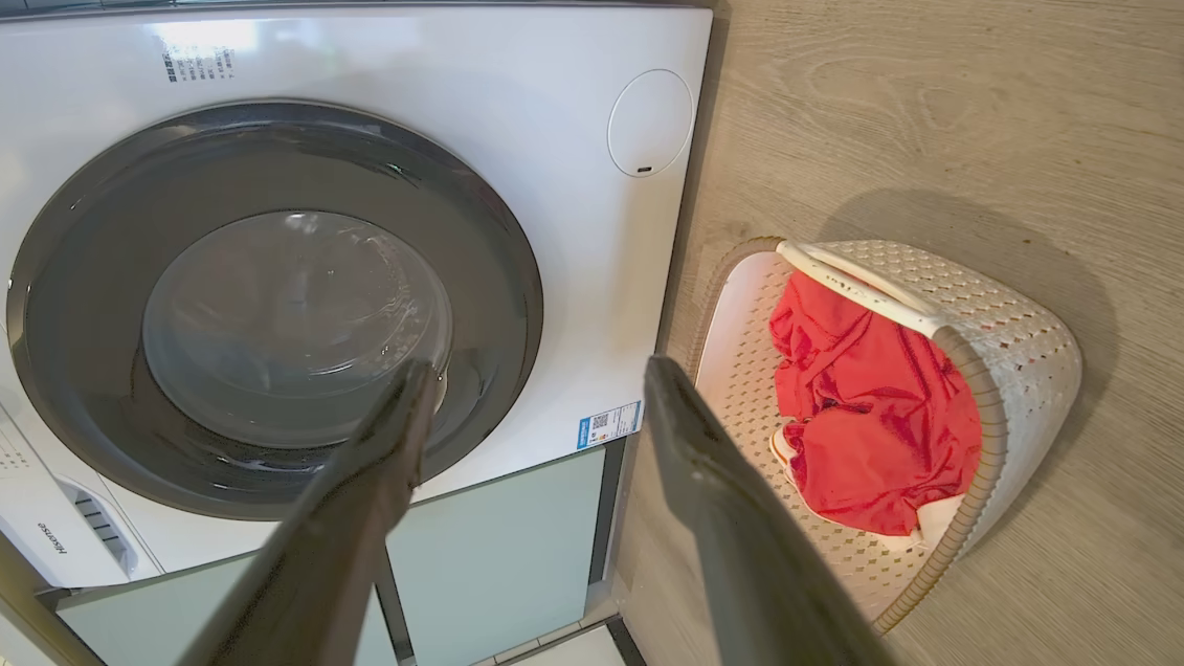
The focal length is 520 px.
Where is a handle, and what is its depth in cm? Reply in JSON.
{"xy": [822, 264], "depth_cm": 32.6}
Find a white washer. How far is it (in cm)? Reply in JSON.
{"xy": [222, 206], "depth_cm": 42.9}
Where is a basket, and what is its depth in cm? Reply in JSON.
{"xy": [1008, 342], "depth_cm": 28.6}
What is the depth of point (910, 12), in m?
0.391
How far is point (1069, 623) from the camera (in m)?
0.339
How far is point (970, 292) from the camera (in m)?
0.324
